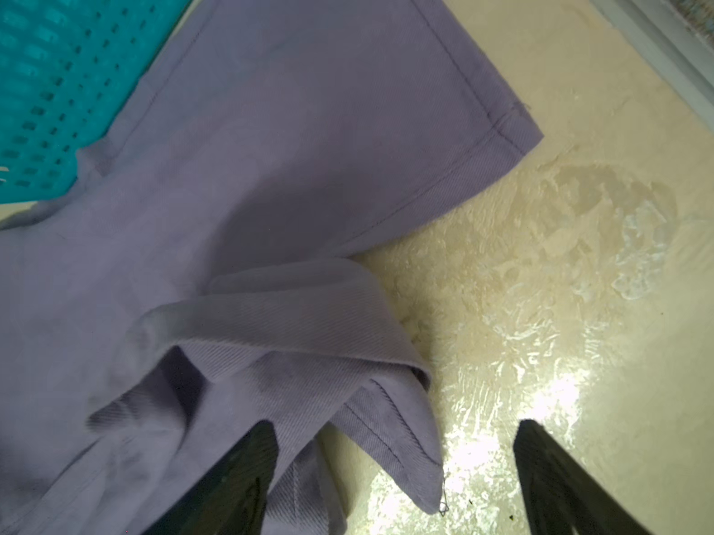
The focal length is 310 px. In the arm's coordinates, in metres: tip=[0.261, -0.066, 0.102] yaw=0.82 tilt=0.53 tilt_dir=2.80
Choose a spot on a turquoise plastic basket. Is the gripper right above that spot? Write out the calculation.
Turquoise plastic basket: at (58, 57)
Where the gripper would land: (431, 362)
Error right in the picture ≈ -0.202 m
Error up in the picture ≈ 0.161 m
Picture right, in the arm's axes = (cos(yaw), sin(yaw)) = (cos(0.82), sin(0.82)) = (0.682, 0.731)
Picture up, in the arm's axes = (-sin(yaw), cos(yaw)) = (-0.731, 0.682)
Move = error right * picture right + error up * picture up = -0.202 * (0.682, 0.731) + 0.161 * (-0.731, 0.682) = (-0.255, -0.038) m
Target = tip + move = (0.261, -0.066) + (-0.255, -0.038) = (0.006, -0.104) m
Distance to move = sqrt((-0.255)^2 + (-0.038)^2) = 0.258 m
Lined up (within 0.02 m)? 0.258 >= 0.02, so no
